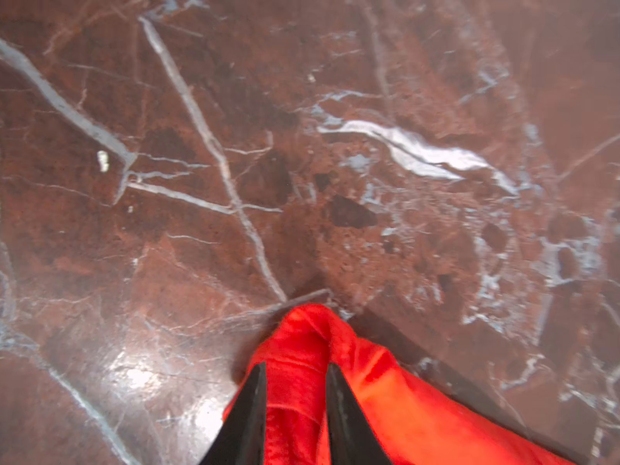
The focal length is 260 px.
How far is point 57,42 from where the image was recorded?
0.108 metres

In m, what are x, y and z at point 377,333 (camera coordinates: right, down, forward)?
(0.037, 0.052, 0.148)

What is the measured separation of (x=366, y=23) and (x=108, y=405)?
22.0 centimetres

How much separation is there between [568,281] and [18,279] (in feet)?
0.983

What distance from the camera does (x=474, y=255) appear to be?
0.158 metres

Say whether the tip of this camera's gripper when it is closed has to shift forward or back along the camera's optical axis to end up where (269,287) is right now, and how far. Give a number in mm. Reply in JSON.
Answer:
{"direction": "forward", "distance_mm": 40}

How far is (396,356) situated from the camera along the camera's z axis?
0.151 metres

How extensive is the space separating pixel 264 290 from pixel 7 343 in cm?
11.7

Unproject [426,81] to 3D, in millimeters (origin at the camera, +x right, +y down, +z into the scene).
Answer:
(63, -77, 145)

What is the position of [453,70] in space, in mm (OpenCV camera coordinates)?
(79, -84, 148)

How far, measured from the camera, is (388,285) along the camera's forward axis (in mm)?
148

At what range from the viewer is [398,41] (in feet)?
0.461

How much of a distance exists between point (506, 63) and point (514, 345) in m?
0.156

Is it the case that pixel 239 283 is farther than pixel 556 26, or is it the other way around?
pixel 556 26

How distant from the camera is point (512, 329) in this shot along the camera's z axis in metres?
0.166

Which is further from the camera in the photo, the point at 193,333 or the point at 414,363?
the point at 414,363

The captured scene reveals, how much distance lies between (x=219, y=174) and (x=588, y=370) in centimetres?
25.7

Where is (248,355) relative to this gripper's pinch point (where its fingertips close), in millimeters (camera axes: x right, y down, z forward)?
(-26, 9, 39)

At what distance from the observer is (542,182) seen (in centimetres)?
16.4

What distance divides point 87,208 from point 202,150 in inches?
2.26

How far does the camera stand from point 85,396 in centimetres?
11.9

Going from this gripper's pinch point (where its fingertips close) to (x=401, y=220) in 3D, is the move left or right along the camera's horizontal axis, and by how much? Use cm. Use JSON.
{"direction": "right", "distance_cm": 5.6}

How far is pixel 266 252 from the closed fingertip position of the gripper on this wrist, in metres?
0.058

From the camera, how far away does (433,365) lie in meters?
0.157

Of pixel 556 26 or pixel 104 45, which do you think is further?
pixel 556 26
